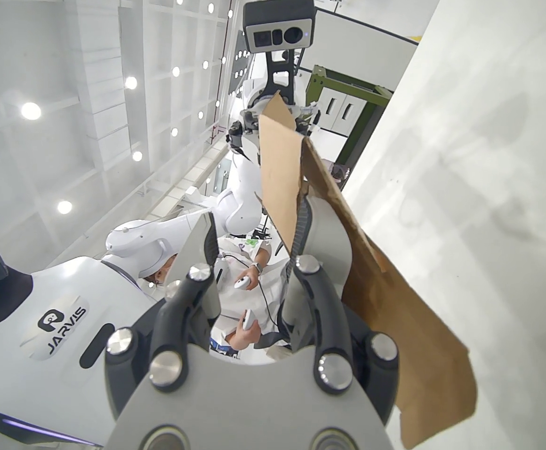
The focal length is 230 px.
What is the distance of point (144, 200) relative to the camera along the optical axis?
204.89 inches

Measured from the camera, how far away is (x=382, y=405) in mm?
62

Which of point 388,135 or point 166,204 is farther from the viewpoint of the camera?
point 166,204

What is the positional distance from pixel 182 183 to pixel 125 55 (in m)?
3.05

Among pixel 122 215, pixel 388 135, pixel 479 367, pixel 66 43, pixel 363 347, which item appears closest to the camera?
pixel 363 347

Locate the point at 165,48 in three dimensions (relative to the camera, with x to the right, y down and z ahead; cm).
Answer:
(-218.3, -361.6, 409.3)

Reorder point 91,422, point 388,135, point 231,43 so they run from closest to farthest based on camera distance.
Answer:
point 91,422, point 388,135, point 231,43

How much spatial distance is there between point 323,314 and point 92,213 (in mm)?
5567

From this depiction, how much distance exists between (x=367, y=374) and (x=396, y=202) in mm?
354

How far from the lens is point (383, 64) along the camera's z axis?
1.06 m

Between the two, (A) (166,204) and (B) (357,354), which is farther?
(A) (166,204)

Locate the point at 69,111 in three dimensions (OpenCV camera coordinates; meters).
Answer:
(-3.381, -1.879, 3.261)

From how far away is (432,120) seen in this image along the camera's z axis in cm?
31.7

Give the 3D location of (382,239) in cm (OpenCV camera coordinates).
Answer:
(18.6, 2.2, 38.2)

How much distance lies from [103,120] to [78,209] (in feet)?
5.74

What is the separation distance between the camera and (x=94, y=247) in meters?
4.28

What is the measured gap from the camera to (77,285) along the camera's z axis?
357 millimetres

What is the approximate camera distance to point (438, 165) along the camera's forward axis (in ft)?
0.94

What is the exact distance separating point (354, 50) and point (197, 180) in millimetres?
5582

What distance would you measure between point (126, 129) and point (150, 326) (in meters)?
5.56

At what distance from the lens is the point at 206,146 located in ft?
21.72

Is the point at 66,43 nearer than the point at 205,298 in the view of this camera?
No

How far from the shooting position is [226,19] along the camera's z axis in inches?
200.26
